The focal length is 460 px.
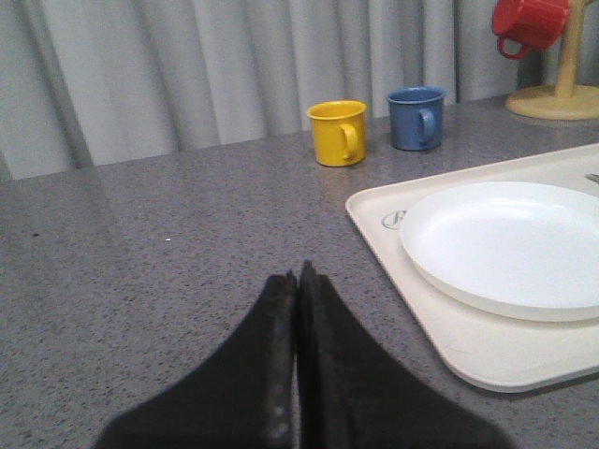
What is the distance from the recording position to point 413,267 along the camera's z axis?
0.379 metres

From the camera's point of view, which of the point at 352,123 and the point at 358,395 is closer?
the point at 358,395

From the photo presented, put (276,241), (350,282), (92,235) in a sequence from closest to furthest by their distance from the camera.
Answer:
(350,282) < (276,241) < (92,235)

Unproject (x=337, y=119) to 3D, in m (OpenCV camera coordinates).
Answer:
(0.046, -0.104, 0.565)

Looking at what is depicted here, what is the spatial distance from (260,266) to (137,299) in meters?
0.108

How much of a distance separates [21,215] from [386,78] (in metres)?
0.563

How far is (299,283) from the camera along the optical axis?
0.125m

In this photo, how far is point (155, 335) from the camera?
0.347 metres

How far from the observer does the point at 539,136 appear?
2.016 feet

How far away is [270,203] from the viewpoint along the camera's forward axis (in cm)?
52.9

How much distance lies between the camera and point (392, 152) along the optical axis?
62.3 centimetres

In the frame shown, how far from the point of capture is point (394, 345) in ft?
1.012

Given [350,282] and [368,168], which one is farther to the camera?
[368,168]

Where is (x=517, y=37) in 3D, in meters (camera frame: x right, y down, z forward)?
(0.297, -0.227, 0.634)

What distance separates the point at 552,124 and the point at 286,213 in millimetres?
411

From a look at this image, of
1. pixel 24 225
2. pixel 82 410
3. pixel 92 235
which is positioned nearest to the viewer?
pixel 82 410

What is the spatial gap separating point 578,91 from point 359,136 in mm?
392

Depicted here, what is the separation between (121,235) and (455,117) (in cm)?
52.0

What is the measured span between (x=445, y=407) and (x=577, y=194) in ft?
1.379

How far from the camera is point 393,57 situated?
0.739 m

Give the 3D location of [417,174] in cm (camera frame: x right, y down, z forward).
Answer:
(14.1, -3.5, 55.1)

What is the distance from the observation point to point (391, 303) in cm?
34.8

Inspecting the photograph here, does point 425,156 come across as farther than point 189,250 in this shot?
Yes
